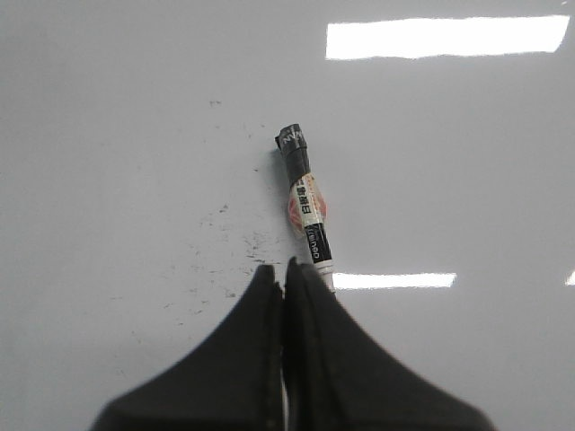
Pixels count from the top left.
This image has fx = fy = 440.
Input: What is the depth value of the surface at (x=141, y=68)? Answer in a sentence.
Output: The camera is separated from the surface at (x=141, y=68) by 37.7 cm.
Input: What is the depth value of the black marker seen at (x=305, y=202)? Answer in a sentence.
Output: The camera is separated from the black marker seen at (x=305, y=202) by 32.8 cm.
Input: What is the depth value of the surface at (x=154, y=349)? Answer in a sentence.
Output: The camera is separated from the surface at (x=154, y=349) by 32.5 cm.
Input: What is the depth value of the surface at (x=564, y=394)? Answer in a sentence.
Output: The camera is separated from the surface at (x=564, y=394) by 32.2 cm.
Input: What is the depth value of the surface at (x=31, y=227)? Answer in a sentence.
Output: The camera is separated from the surface at (x=31, y=227) by 34.4 cm.
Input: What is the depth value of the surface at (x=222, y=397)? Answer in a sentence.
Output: The camera is separated from the surface at (x=222, y=397) by 6.0 cm.
